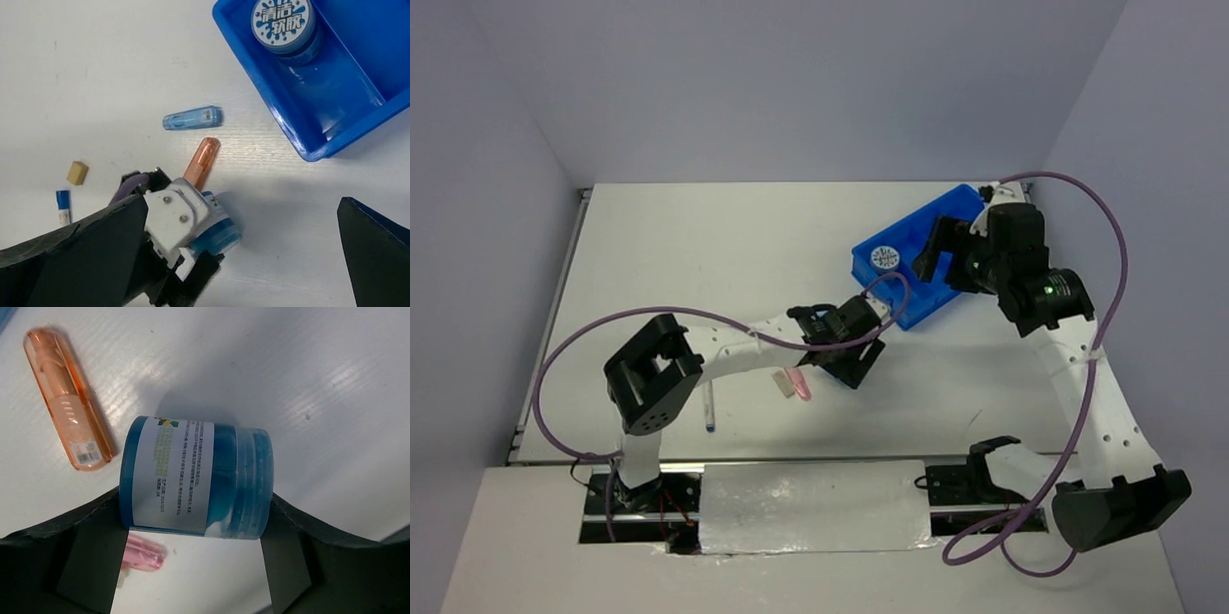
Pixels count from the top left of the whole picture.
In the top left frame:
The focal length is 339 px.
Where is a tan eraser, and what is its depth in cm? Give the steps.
Location: (77, 172)
Opposite edges: (72, 183), (83, 161)
Size in pixels = sqrt((83 - 72)^2 + (183 - 161)^2) = 25 px
Physical size: about 3.9 cm
Distance = focal length * physical size / size in pixels = 339 * 3.9 / 25 = 52.9 cm
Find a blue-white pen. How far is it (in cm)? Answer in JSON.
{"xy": [62, 205], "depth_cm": 53.5}
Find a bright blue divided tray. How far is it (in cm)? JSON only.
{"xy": [375, 34], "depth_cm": 37.0}
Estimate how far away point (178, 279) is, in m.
0.32
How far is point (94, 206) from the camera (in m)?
0.52
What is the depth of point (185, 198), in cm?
24.9
